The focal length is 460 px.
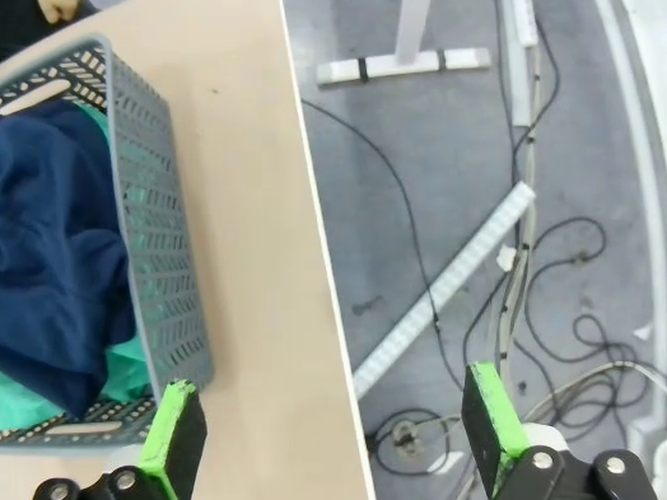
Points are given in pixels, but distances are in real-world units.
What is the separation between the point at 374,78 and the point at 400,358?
813 mm

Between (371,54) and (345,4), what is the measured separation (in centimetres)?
19.4

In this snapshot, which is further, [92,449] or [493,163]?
[493,163]

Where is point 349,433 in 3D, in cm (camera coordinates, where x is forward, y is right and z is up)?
(38.5, 1.4, -16.0)

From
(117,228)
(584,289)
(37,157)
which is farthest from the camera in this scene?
(584,289)

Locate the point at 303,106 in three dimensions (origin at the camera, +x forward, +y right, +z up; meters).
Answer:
(1.305, -0.087, 0.418)

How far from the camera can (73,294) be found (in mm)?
256

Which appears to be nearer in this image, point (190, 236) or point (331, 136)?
point (190, 236)

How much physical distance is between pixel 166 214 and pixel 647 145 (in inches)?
55.75

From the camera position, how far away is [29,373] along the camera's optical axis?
26.1cm

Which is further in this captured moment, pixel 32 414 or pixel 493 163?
pixel 493 163

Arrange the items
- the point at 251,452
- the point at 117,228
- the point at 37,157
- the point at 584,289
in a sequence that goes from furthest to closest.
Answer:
the point at 584,289, the point at 251,452, the point at 117,228, the point at 37,157

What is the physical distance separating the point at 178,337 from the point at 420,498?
124.0cm

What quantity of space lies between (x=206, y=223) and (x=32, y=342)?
186mm

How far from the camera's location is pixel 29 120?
277mm

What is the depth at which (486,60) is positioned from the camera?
1.25 meters

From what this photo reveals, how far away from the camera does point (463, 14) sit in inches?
49.89

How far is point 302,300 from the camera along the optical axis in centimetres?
39.1

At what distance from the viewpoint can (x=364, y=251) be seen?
4.237 ft

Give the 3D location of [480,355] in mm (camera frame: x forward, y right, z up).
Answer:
(1256, 420, -299)

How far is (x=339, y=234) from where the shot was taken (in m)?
1.30

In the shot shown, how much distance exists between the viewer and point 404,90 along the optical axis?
4.208 ft

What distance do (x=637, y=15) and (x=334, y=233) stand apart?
118.6cm
